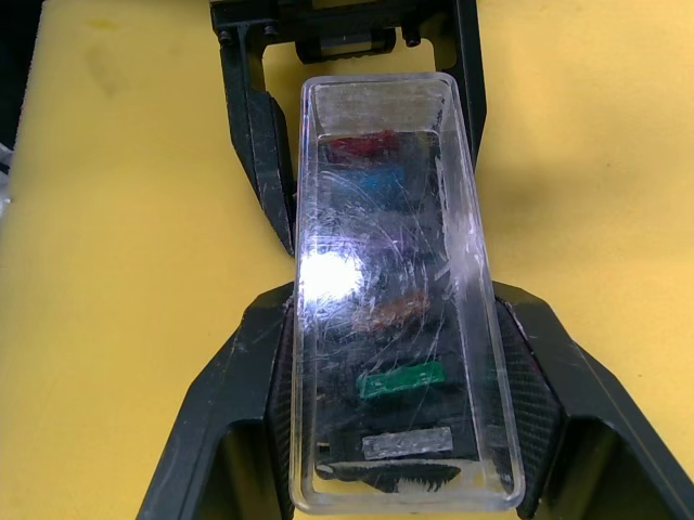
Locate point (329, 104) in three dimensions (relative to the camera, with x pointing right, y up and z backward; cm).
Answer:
(-0.5, 4.1, -11.4)

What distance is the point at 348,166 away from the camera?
0.109 m

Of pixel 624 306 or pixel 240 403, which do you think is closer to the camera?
pixel 240 403

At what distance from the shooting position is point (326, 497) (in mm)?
75

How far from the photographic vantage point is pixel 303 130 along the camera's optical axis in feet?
0.369

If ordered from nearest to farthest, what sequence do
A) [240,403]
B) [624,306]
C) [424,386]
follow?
1. [240,403]
2. [424,386]
3. [624,306]

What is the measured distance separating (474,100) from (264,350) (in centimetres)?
9.9

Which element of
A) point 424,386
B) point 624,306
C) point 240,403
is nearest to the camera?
point 240,403

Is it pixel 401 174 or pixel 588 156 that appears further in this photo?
pixel 588 156

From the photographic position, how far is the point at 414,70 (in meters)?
0.157

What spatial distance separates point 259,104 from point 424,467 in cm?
10.5

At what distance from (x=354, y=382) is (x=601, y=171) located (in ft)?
0.373

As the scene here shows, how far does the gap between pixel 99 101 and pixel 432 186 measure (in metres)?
0.135

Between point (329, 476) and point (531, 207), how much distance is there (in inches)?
4.01

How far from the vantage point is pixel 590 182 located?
5.51 inches

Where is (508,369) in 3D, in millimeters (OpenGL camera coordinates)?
(29, -20, -77)

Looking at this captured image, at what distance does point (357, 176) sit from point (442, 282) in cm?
3.4

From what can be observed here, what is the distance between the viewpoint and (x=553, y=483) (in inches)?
2.47

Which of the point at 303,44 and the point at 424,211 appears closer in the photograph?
the point at 424,211

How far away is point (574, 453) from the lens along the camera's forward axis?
2.36 inches

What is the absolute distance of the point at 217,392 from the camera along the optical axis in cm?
6.4

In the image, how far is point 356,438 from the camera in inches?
3.30

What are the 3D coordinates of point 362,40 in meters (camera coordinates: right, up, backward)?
(0.005, 0.071, -0.139)
